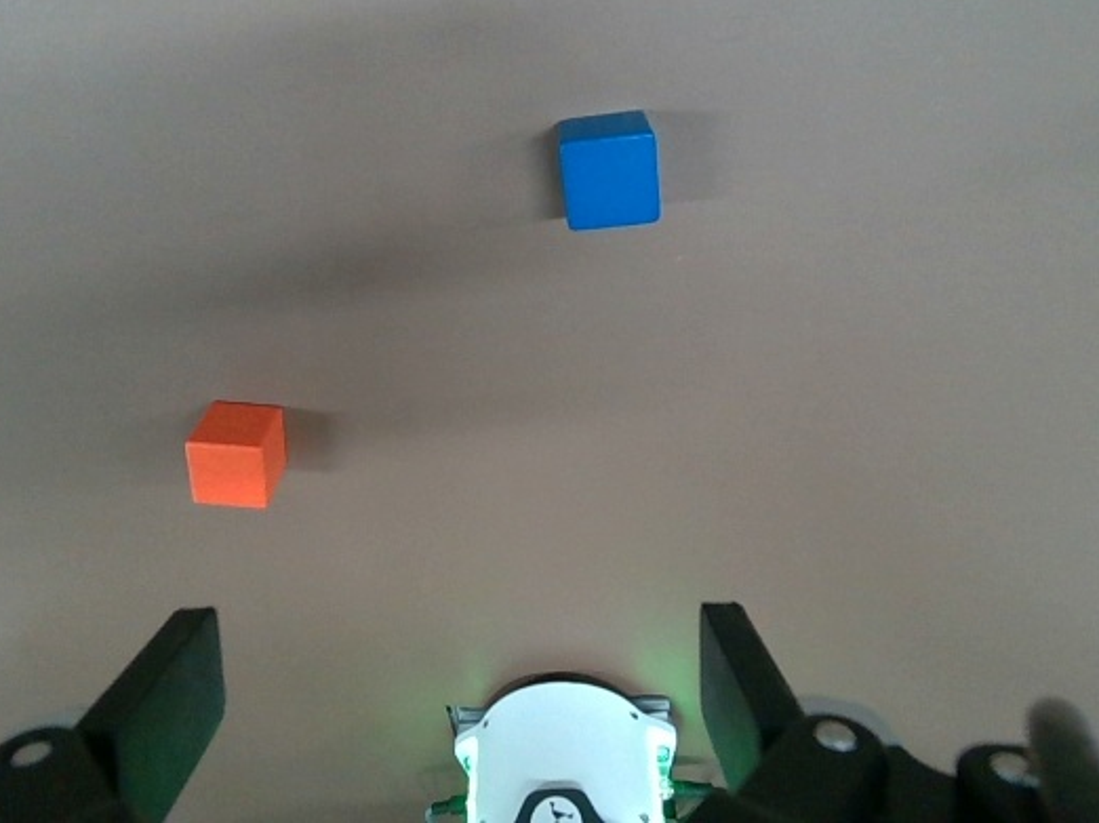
[request] If a cloth is pulled across the picture starting from the right edge, which gets covered first: the small orange-red matte cube at x=236, y=449 or the blue block at x=609, y=150? Format: JSON
[reply] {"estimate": "the blue block"}
[request] If you counted objects on each side of the photo's vertical midline, which side's count, left or right, would include the small orange-red matte cube at x=236, y=449? Format: JSON
[reply] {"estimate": "left"}
